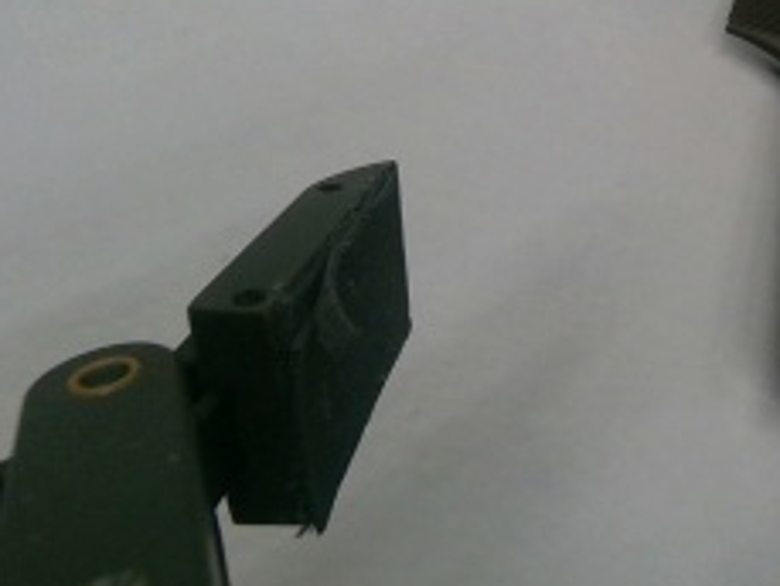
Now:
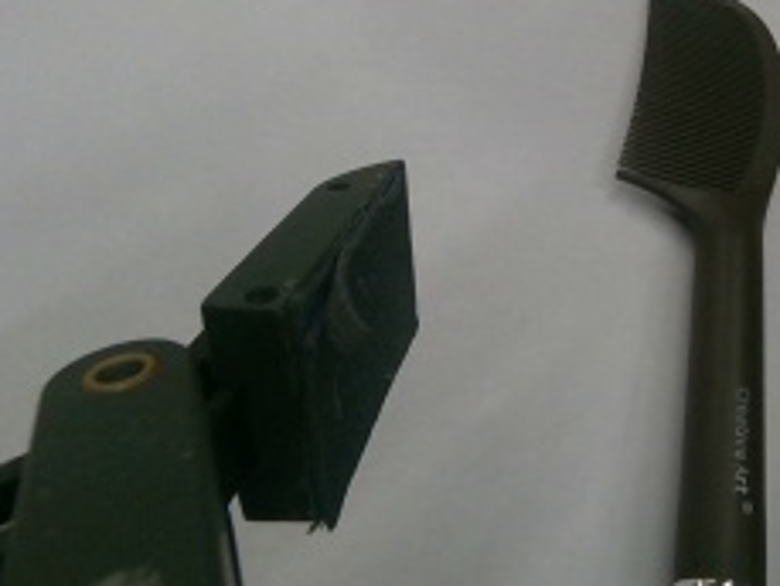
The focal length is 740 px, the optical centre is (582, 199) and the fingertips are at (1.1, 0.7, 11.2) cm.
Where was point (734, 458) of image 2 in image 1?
out of view
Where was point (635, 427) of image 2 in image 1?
[742, 233]
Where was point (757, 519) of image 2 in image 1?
out of view
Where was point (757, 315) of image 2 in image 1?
out of view
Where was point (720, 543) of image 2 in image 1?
out of view
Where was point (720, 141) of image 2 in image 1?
out of view
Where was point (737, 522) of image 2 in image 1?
out of view
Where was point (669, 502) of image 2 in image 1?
[773, 296]
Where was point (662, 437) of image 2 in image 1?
[766, 244]
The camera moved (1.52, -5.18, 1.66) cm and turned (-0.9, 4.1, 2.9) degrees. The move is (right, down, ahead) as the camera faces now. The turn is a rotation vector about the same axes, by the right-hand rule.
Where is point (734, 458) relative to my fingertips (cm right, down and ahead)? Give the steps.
Same point in image 1: out of view, so can't triangulate
Depth by eye ≈ 16.0 cm
Right of the camera = (x - centre x) · depth / focal length = (734 - 582) · 16.0 / 740 = 3.3 cm
Down from the camera = (y - centre y) · depth / focal length = (458 - 199) · 16.0 / 740 = 5.6 cm
Offset = (right, down, depth) - fingertips = (3.3, 5.6, 16.0) - (1.1, 0.7, 11.2) = (2.2, 4.9, 4.8) cm
If I closed now, would that point be between the fingertips? no
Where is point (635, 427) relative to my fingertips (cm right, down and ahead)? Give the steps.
Same point in image 1: (742, 233)
Lens distortion: small
Without the rotation = (742, 233) rotated by (0.9, -4.1, -2.9) degrees = (688, 214)
Parallax in y = 214 - 427 = -213 px
Pixels from centre = 214 - 199 = 15 px
Depth = (focal length · move down - pixels from centre · move ahead) / parallax = (740 · (-5.18) - 15 · 1.66) / (-213) = (-3833.2 - 24.9) / (-213) = -3858.1 / (-213) = 18.1 cm
Right of the camera = (x - centre x) · depth / focal length = (635 - 582) · 18.1 / 740 = 1.3 cm
Down from the camera = (y - centre y) · depth / focal length = (427 - 199) · 18.1 / 740 = 5.6 cm
Offset = (right, down, depth) - fingertips = (1.3, 5.6, 18.1) - (1.1, 0.7, 11.2) = (0.2, 4.9, 6.9) cm
If I closed now, would that point be between the fingertips? no
